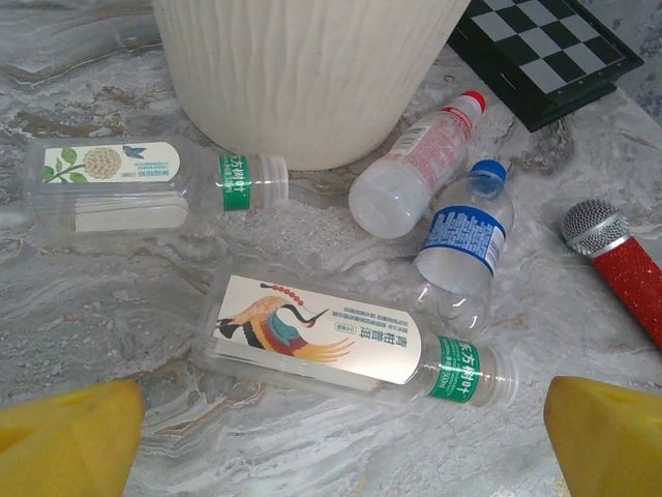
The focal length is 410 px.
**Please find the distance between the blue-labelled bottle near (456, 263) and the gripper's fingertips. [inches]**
The blue-labelled bottle near (456, 263) is located 8.3 in from the end effector's fingertips.

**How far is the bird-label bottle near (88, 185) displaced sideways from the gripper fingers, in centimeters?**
The TCP must translate sideways to align with the bird-label bottle near (88, 185), by 15.3 cm to the left.

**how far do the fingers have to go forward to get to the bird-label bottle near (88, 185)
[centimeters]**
The gripper's remaining advance to be level with the bird-label bottle near (88, 185) is 16.5 cm.

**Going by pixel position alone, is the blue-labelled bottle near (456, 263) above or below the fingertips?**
In the photo, the blue-labelled bottle near (456, 263) is above the fingertips.

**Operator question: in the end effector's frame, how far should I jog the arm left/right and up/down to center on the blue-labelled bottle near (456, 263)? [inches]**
The alignment correction needed for the blue-labelled bottle near (456, 263) in the tool frame is 3.2 in to the right and 2.4 in down.

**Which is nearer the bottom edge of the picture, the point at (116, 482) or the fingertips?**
The point at (116, 482) is nearer the bottom of the picture than the fingertips.

